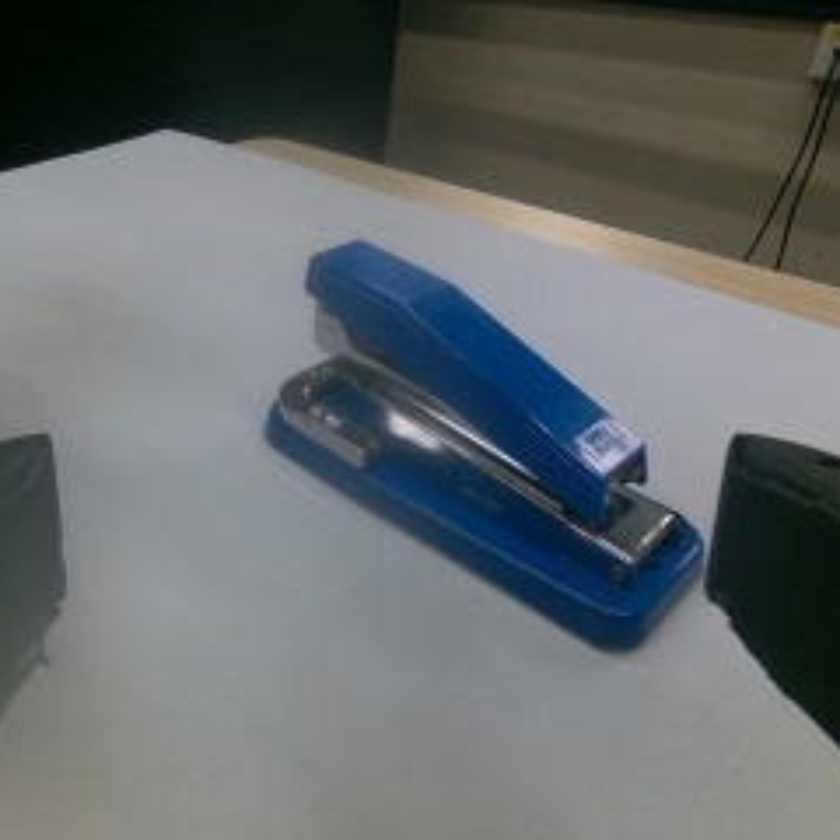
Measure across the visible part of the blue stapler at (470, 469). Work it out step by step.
Actual span ≈ 5.7 cm
Endpoints: (427, 537), (541, 360)
Span in pixels = √((541 − 427)² + (537 − 360)²) = 211 px
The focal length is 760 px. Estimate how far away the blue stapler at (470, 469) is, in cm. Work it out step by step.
Distance = focal length × actual span ÷ span in pixels = 760 × 5.7 ÷ 211 = 20.5 cm
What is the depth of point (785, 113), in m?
1.187
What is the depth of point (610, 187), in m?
1.399
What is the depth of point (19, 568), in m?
0.082
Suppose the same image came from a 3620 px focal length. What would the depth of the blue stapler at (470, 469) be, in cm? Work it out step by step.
Distance = focal length × actual span ÷ span in pixels = 3620 × 5.7 ÷ 211 = 97.8 cm
